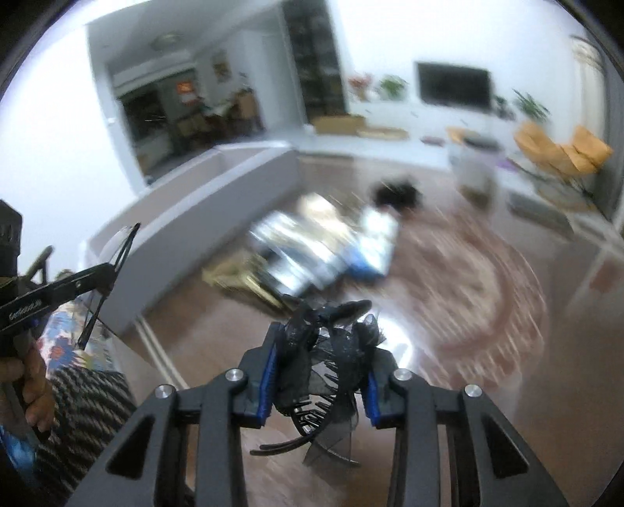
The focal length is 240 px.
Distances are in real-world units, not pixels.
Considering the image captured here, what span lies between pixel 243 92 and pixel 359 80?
88.05 inches

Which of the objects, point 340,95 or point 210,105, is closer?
point 340,95

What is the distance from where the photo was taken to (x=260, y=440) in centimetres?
17.4

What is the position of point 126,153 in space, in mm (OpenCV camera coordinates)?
(-2657, -1589, 2283)

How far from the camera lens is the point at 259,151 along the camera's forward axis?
0.506 m

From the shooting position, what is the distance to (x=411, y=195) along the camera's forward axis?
38.6cm

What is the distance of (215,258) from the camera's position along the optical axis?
37.6 centimetres

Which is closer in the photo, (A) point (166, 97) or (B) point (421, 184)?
(B) point (421, 184)

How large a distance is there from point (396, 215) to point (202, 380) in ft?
1.223

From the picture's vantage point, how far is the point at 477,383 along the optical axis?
172 millimetres

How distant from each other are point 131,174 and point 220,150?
10.321 feet

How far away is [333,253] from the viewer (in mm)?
273

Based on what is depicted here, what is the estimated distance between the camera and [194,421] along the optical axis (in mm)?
63

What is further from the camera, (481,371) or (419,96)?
(419,96)

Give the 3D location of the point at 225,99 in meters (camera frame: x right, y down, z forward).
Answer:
(-1.798, -3.312, 3.644)

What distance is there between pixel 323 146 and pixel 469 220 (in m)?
2.617

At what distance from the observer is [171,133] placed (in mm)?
3737
